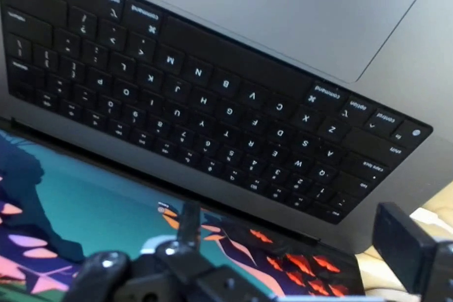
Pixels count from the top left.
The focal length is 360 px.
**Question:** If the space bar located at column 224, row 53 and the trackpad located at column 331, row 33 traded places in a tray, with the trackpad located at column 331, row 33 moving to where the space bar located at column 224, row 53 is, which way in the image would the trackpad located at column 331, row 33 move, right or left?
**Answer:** left

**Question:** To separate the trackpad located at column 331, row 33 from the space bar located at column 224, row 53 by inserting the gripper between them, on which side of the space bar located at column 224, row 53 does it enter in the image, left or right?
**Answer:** right

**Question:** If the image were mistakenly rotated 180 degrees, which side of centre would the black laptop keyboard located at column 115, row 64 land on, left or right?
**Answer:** right

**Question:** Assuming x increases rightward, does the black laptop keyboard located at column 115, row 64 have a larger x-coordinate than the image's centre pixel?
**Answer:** no

